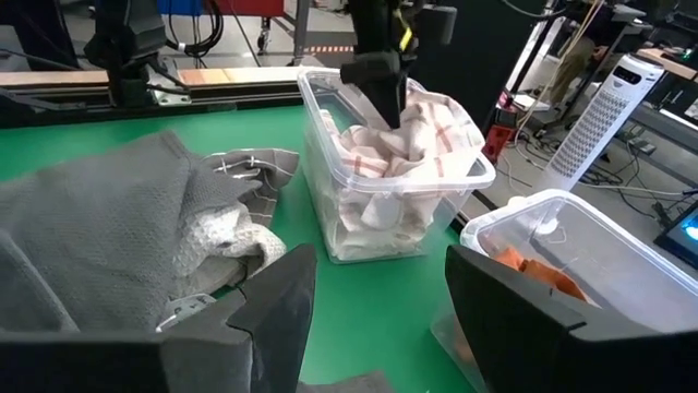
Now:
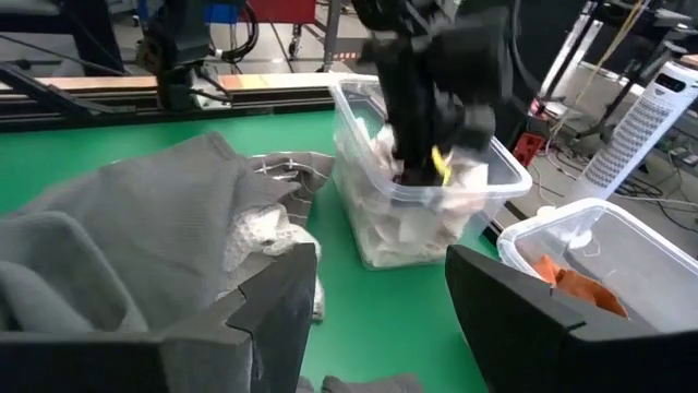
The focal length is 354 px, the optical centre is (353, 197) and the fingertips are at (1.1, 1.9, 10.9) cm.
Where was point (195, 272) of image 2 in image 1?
[140, 280]
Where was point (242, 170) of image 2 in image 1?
[194, 170]
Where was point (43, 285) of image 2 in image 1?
out of view
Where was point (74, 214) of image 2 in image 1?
[3, 223]
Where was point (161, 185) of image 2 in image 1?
[105, 188]
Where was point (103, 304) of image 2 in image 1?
[34, 320]
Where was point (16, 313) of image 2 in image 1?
out of view
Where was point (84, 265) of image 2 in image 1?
[13, 280]
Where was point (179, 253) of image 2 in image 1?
[122, 261]
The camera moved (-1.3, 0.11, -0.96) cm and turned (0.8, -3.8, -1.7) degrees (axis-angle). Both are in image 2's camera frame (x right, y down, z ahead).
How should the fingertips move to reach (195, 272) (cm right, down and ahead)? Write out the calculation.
In image 1: (140, 280)
Lens distortion: small
With the camera's turn undone = (140, 280) rotated by (-0.8, 3.8, 1.7) degrees = (168, 276)
Disparity in x = 168 - 195 = -27 px
Pixels from centre = 168 - 353 = -185 px
Depth = (focal length * move right - pixels from centre * move ahead) / disparity = (354 * (-1.3) - (-185) * (-0.96)) / (-27) = (-460.2 - 177.6) / (-27) = -637.8 / (-27) = 23.6 cm
Right of the camera = (x - centre x) * depth / focal length = (195 - 353) * 23.6 / 354 = -10.5 cm
Down from the camera = (y - centre y) * depth / focal length = (272 - 197) * 23.6 / 354 = 5.0 cm
Offset = (right, down, depth) - fingertips = (-10.5, 5.0, 23.6) - (1.1, 1.9, 10.9) = (-11.6, 3.1, 12.7) cm
Is that point where the fingertips would close? no
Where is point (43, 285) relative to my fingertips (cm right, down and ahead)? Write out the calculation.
In image 1: out of view, so can't triangulate
Estimated depth: about 22.0 cm
Right of the camera: about -19.6 cm
Down from the camera: about 5.5 cm
Offset = (right, down, depth) - fingertips = (-19.6, 5.5, 22.0) - (1.1, 1.9, 10.9) = (-20.7, 3.6, 11.1) cm
Is that point where the fingertips would close? no
